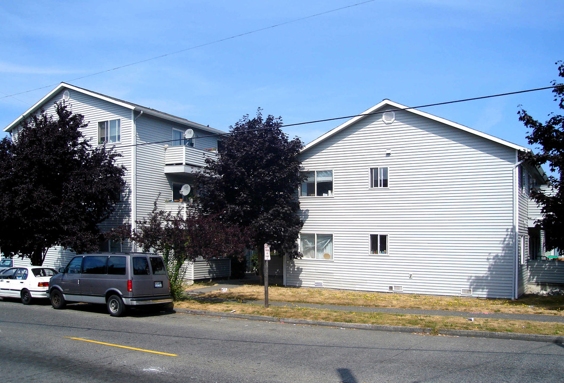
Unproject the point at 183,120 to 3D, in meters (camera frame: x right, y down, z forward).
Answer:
(-5.70, -4.10, 27.78)

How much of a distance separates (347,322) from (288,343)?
10.1 ft

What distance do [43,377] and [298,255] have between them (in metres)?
15.7

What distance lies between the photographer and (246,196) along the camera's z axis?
22.0 metres

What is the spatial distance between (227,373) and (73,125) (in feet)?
58.7

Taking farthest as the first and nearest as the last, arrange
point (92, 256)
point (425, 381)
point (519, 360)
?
point (92, 256) > point (519, 360) > point (425, 381)

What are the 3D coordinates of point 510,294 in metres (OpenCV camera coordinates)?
(8.84, 3.98, 18.62)

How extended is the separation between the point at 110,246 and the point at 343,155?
13.4 metres

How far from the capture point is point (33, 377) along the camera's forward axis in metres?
7.78

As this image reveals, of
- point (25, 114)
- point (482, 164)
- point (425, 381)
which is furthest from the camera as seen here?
point (25, 114)

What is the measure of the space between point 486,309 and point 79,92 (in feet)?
76.8

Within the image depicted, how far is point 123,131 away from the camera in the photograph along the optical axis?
83.0 ft

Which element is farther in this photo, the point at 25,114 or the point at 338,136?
the point at 25,114

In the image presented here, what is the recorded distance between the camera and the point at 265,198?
22344 millimetres

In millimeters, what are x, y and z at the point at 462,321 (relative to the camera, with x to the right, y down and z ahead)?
(5035, 3622, 13453)

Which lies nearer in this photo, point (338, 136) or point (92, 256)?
point (92, 256)

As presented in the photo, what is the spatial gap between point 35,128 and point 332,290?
1527cm

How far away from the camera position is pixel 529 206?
23.4 meters

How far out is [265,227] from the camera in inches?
852

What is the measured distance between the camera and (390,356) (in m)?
9.56

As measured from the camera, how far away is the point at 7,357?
915cm

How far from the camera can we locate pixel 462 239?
769 inches
